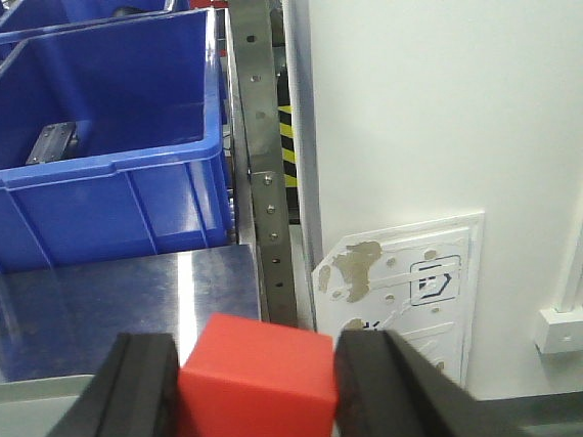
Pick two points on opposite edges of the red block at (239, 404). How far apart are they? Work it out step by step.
Actual size ≈ 2.9 cm
Edge pixels: (181, 401), (335, 410)
Size in the image = √((335 − 181)² + (410 − 401)²) = 154 px
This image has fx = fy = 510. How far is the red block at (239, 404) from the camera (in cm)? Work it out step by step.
Distance from the camera = focal length × actual size / size in the image = 510 × 2.9 / 154 = 9.6 cm
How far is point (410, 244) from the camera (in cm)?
91.7
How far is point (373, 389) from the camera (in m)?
0.087
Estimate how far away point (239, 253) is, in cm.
63.0
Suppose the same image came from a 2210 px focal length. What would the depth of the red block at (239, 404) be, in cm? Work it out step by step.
Distance from the camera = focal length × actual size / size in the image = 2210 × 2.9 / 154 = 41.6 cm
